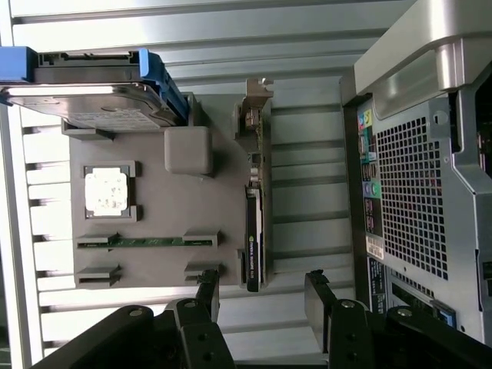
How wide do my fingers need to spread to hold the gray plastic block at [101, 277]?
20 mm
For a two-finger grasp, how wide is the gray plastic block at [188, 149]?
29 mm
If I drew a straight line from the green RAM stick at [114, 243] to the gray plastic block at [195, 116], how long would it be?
154 mm
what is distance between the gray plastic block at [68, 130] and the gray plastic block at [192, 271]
183 mm
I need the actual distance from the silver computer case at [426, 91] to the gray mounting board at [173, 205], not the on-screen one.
252 mm
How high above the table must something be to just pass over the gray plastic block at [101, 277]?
33 mm
